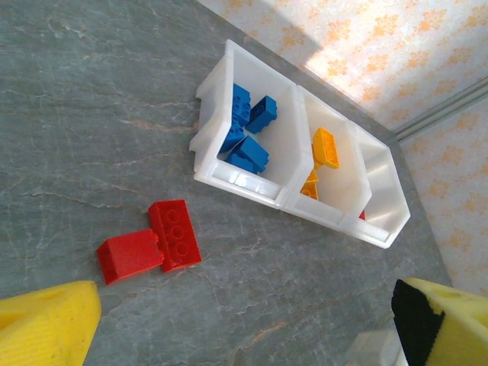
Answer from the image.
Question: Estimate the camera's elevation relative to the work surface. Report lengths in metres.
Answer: 0.266 meters

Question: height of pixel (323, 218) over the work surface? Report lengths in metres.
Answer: 0.037 meters

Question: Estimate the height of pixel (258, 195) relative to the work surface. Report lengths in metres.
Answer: 0.034 meters

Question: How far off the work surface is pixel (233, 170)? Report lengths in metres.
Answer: 0.044 meters

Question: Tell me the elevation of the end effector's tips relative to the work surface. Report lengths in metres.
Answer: 0.188 meters

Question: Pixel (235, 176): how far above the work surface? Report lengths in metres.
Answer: 0.041 meters

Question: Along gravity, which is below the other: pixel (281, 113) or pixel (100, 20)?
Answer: pixel (100, 20)

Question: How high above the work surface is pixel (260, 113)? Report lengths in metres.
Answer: 0.036 meters

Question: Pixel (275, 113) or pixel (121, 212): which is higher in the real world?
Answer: pixel (275, 113)

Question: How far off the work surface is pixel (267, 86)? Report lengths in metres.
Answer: 0.058 meters

